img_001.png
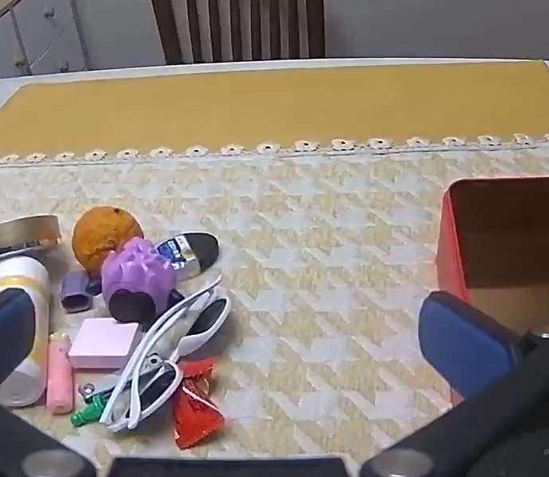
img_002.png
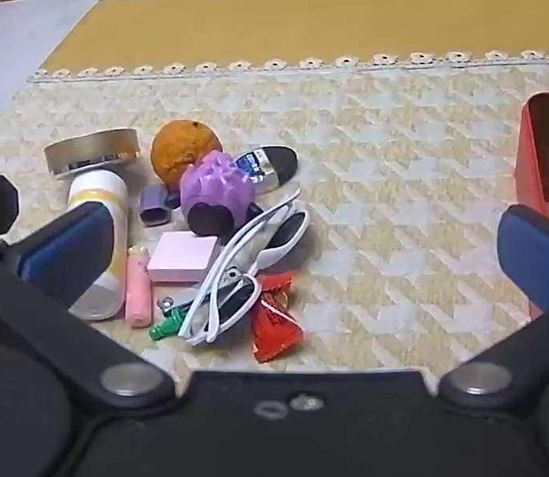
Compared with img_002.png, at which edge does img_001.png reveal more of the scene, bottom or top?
top
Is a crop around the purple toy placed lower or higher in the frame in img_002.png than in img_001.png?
higher
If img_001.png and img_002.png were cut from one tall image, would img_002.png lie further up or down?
down
